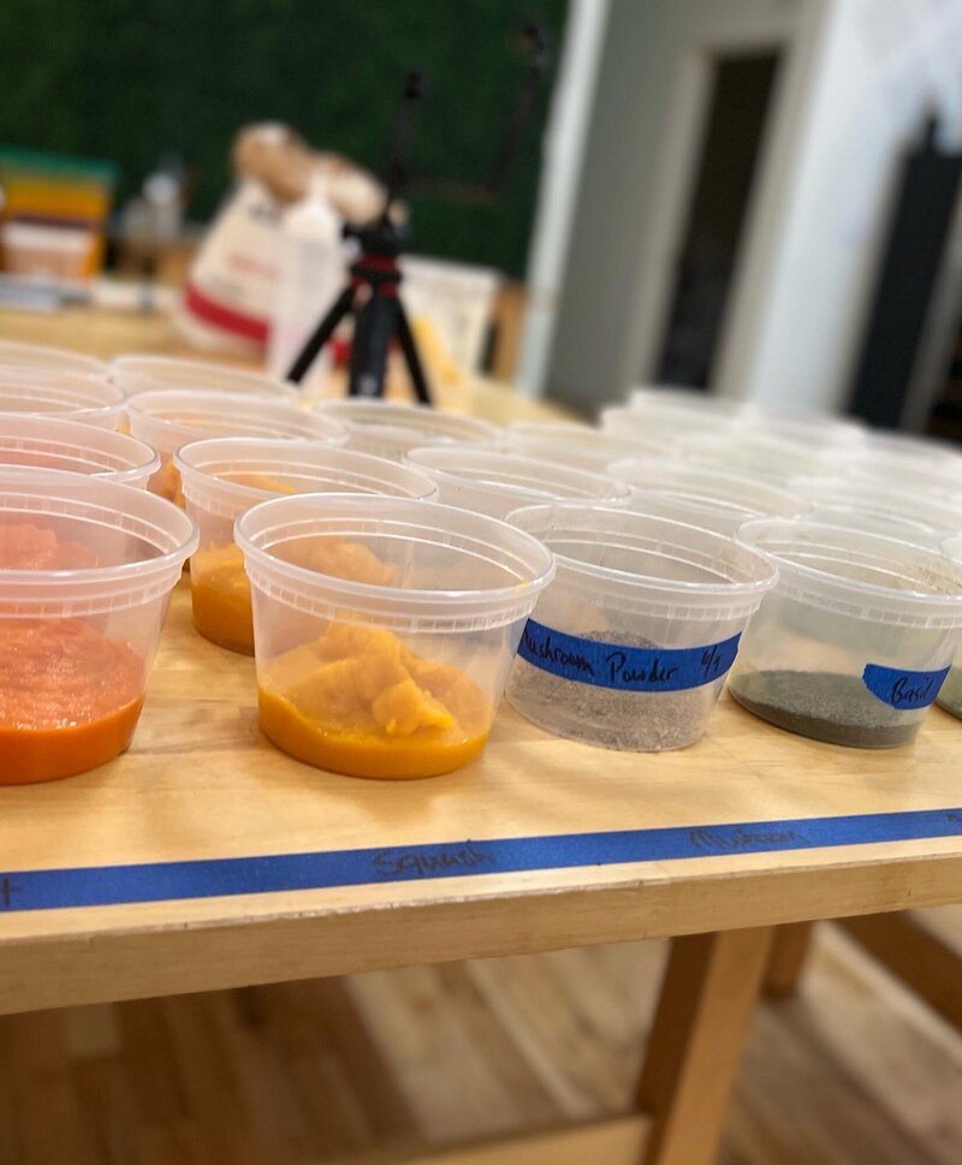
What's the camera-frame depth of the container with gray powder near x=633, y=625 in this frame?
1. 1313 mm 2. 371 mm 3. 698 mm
3.
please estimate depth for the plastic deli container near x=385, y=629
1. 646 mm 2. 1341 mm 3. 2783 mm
1.
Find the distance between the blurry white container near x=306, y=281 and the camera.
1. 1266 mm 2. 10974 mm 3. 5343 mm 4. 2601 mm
1.
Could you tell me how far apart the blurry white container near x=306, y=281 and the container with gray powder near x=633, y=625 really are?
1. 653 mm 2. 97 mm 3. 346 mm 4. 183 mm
1.
